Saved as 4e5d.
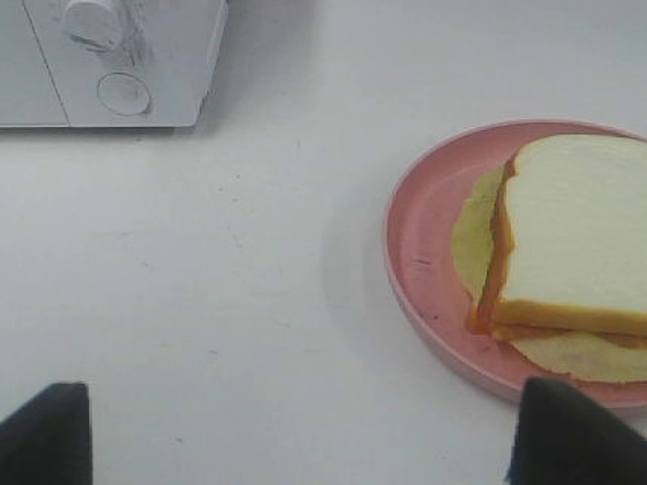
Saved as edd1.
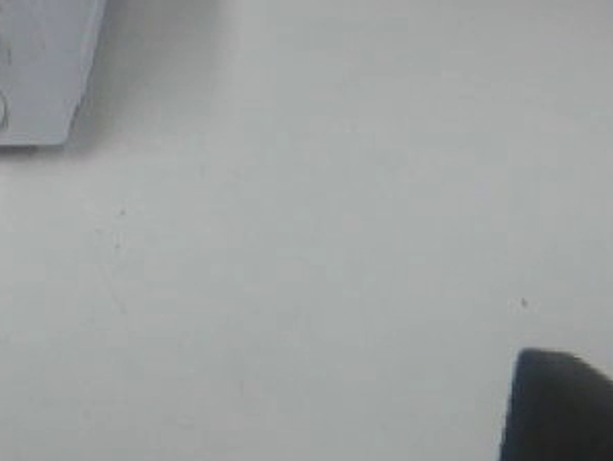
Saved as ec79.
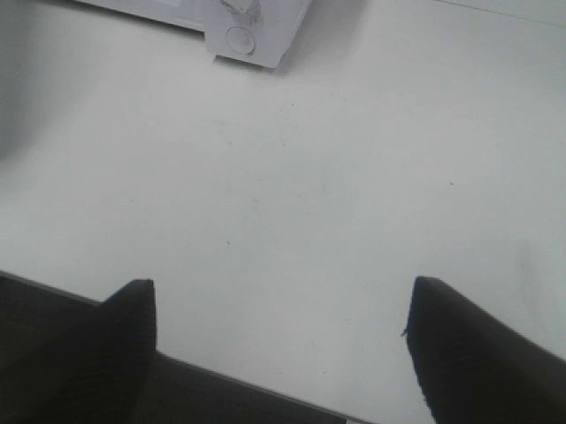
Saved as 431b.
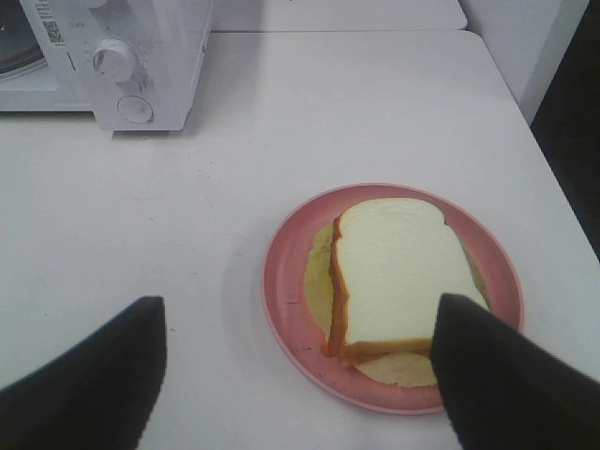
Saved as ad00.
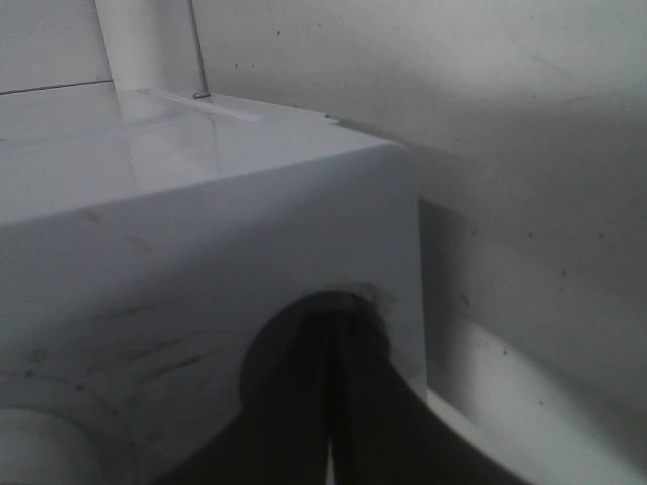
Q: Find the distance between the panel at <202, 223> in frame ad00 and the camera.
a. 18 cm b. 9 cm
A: b
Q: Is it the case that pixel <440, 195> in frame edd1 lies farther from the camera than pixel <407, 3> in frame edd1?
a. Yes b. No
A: b
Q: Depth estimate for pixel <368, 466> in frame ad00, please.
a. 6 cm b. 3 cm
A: a
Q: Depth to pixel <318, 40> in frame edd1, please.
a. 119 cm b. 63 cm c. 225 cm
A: b
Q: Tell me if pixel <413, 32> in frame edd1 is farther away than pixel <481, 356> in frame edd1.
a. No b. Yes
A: b
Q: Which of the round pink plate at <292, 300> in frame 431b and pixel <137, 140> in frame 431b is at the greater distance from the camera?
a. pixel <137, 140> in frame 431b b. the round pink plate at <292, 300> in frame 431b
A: a
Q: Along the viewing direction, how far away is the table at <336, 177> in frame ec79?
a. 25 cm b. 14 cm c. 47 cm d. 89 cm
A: c
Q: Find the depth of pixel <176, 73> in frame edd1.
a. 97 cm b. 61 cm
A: b
